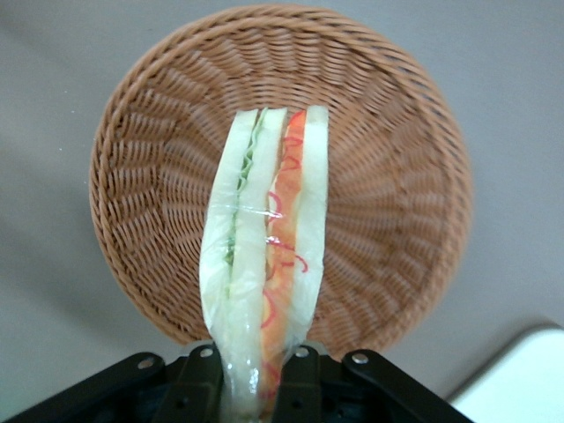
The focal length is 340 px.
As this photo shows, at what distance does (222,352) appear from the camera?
11.3 centimetres

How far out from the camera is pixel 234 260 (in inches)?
4.92

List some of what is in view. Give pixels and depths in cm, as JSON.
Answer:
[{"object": "sandwich", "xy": [264, 256], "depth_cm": 12.5}, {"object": "empty basket", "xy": [387, 176], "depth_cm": 28.6}]

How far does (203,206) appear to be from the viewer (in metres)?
0.307

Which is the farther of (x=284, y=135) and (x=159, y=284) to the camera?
(x=159, y=284)

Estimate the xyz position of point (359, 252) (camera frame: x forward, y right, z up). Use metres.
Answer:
(0.306, 0.067, -0.033)

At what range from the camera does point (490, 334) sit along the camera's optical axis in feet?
1.096

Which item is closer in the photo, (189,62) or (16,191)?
(189,62)

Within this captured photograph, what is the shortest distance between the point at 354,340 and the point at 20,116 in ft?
1.184

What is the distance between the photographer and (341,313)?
1.027ft

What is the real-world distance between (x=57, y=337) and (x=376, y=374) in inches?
15.97

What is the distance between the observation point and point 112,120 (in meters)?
0.249

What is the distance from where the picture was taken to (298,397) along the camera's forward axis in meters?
0.088

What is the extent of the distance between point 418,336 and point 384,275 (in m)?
0.091

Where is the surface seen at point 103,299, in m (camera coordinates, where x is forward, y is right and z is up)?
(0.361, -0.192, -0.088)

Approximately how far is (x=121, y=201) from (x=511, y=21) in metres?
0.338

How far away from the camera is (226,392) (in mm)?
108

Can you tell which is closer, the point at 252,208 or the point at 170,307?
the point at 252,208
